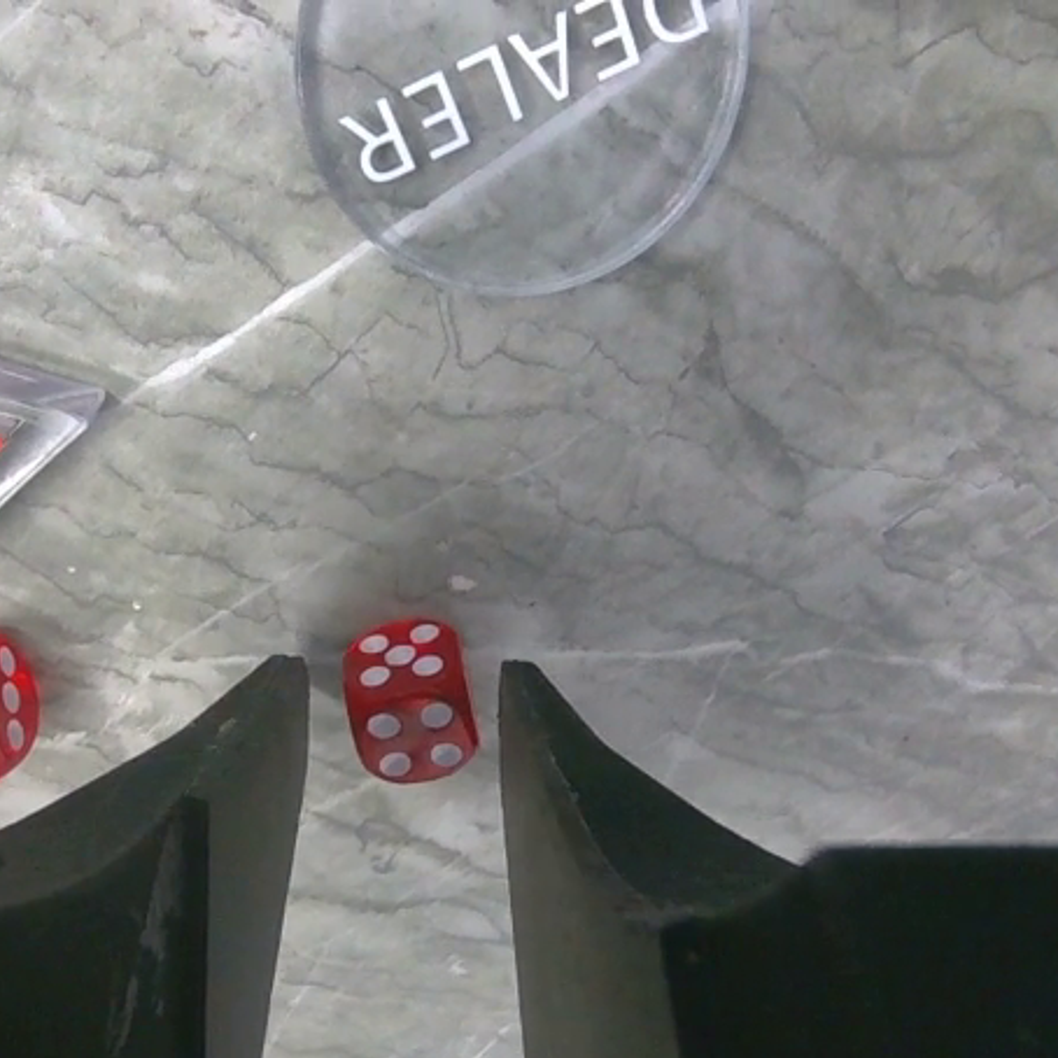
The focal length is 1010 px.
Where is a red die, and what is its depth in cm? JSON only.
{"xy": [406, 693], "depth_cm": 14.7}
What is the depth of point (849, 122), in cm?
12.1
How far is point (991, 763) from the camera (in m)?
0.178
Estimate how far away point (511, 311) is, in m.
0.130
